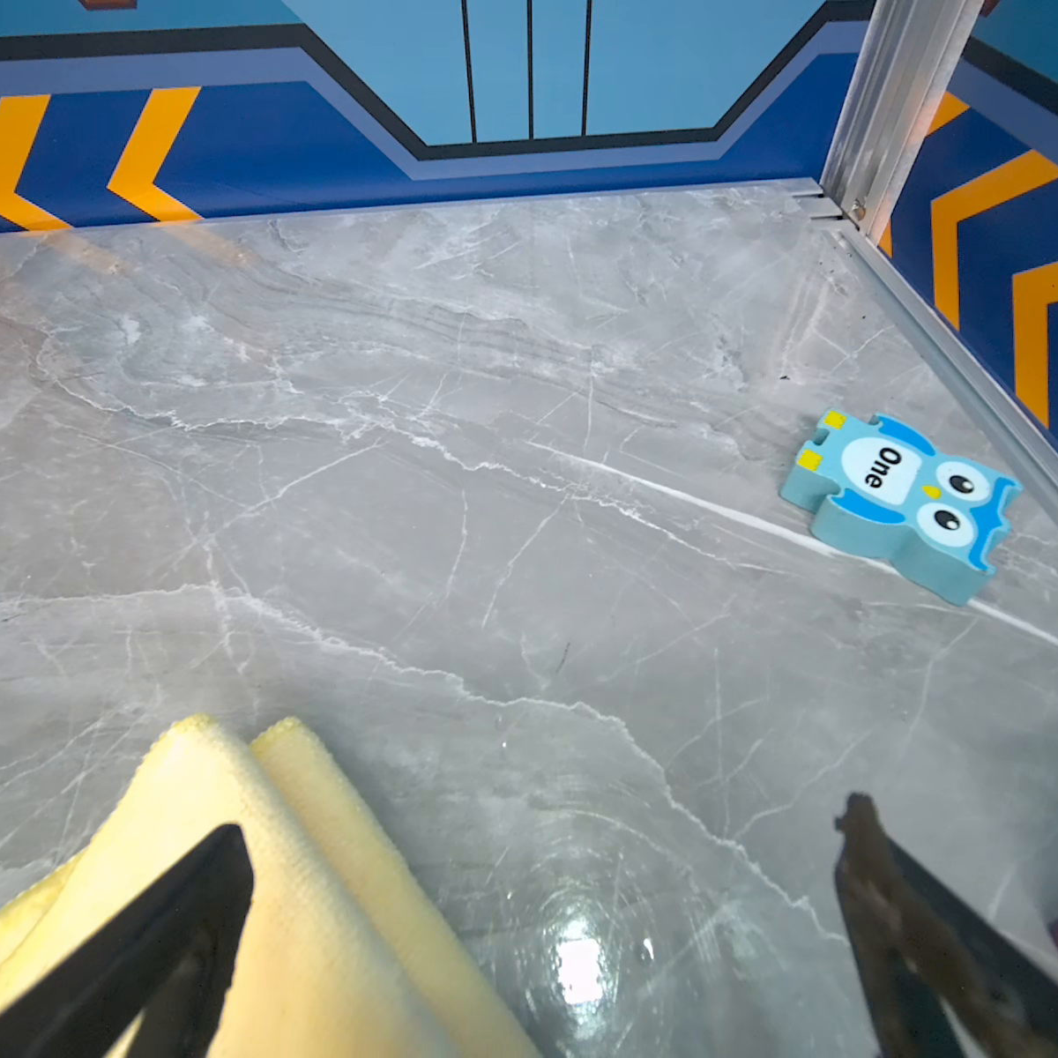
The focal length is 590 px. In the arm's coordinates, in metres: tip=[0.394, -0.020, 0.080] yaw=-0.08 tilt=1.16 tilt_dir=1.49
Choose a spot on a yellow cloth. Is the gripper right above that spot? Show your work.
Yellow cloth: at (324, 994)
Where the gripper would land: (547, 925)
Error right in the image ≈ -0.044 m
Error up in the image ≈ -0.016 m
Image right, in the arm's axes = (cos(yaw), sin(yaw)) = (cos(-0.08), sin(-0.08)) = (0.997, -0.080)
Image up, in the arm's axes = (-sin(yaw), cos(yaw)) = (0.080, 0.997)
Move = error right × image right + error up × image up = -0.044 × (0.997, -0.080) + (-0.016) × (0.080, 0.997) = (-0.045, -0.012) m
Goal = tip + move = (0.394, -0.020) + (-0.045, -0.012) = (0.349, -0.032) m
Distance to move = √((-0.045)² + (-0.012)²) = 0.047 m
Lined up (within 0.02 m)? 0.047 ≥ 0.02, so no
